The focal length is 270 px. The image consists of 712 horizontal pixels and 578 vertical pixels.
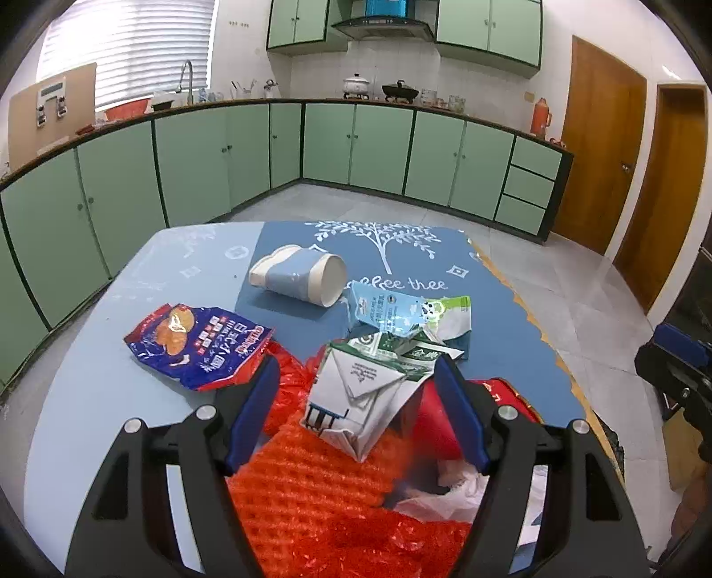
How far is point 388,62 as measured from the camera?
1810 mm

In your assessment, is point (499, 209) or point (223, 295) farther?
point (499, 209)

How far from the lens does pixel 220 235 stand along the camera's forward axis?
0.366 meters

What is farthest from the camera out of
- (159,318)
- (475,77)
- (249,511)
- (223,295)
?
(475,77)

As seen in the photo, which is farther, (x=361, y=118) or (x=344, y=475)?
(x=361, y=118)

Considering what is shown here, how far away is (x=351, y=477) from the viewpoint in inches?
4.30

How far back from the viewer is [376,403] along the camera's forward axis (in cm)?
10.6

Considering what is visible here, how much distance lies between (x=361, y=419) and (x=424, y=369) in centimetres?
4.0

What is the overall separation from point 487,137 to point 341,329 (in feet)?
6.217

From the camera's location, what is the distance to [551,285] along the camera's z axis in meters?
1.308

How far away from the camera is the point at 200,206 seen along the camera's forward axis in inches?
53.65

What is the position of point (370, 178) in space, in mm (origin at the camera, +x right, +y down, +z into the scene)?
(93, -905, 2045)

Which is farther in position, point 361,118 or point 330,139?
point 330,139

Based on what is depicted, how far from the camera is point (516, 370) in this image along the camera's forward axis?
22.1 centimetres

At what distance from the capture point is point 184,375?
0.558ft

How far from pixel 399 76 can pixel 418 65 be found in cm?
20.8

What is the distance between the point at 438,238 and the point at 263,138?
1755 mm

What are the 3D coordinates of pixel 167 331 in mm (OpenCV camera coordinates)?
(-177, 36, 206)

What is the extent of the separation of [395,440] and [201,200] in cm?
165.6

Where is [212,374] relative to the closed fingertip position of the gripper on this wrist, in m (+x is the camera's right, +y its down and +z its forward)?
(-0.109, 0.027, 0.047)

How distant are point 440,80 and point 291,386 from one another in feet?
8.471

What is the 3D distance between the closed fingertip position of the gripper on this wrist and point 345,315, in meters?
0.133

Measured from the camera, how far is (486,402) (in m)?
0.078

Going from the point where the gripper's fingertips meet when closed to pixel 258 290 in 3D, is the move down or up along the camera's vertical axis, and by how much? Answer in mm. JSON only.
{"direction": "up", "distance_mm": 36}

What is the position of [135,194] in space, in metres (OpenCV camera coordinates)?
(-1.072, -0.469, 0.925)

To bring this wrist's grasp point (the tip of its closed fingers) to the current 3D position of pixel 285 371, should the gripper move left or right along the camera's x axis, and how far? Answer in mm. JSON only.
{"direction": "left", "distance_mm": 47}

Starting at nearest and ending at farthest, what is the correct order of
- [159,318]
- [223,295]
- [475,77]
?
[159,318] < [223,295] < [475,77]
